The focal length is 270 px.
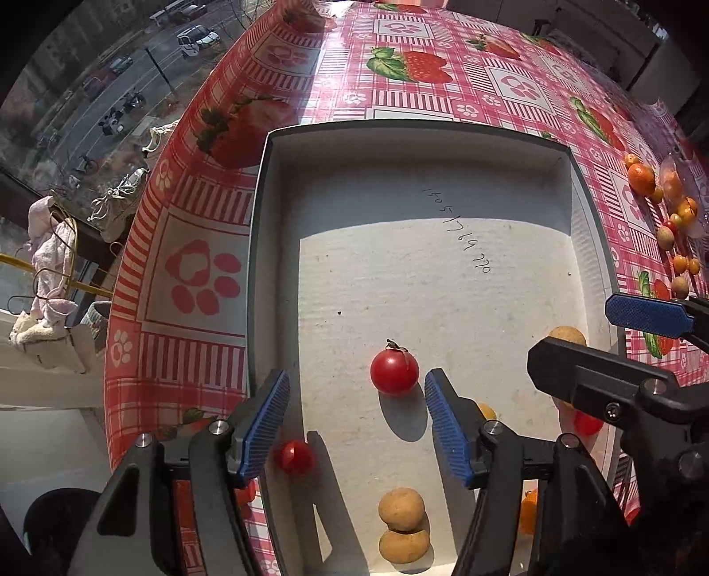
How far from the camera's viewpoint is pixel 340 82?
0.190 m

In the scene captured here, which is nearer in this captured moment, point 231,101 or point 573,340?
point 573,340

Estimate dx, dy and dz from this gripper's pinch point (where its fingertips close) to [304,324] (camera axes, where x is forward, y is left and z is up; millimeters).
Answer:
(13, 27, 22)

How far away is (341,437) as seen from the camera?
0.131 meters

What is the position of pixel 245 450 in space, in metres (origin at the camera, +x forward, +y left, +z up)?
(0.068, 0.033, -0.045)

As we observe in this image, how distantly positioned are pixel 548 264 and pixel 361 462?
16.6 cm

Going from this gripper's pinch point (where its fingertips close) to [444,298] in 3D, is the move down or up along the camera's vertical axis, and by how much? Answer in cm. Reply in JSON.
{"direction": "up", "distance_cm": 3.6}

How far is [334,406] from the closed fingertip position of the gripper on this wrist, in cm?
2.4

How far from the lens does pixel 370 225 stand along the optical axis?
152mm

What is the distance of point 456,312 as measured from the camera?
141 millimetres

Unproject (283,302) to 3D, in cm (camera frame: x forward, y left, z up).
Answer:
(14.6, 3.9, -0.2)

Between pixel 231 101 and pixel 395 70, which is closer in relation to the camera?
pixel 231 101

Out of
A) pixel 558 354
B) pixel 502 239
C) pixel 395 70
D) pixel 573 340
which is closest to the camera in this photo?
pixel 558 354

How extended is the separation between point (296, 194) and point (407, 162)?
0.243ft

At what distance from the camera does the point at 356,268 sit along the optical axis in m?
0.148

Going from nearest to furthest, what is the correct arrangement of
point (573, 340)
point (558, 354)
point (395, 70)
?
1. point (558, 354)
2. point (573, 340)
3. point (395, 70)

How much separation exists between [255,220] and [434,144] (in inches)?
4.57

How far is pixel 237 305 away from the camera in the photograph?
0.485ft

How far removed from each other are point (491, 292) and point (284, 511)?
0.554 feet

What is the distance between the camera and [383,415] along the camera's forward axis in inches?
5.21

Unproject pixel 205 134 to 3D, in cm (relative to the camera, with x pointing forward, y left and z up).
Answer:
(13.6, 10.0, 11.0)

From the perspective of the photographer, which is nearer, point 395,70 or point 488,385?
point 488,385

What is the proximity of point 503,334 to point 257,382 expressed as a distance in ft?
0.429

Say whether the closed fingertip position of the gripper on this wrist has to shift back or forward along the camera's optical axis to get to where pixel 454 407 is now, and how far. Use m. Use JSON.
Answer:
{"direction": "back", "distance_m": 0.046}

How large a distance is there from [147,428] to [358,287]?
0.142m

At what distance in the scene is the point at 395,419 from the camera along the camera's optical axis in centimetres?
13.2

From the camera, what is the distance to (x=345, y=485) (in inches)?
4.92
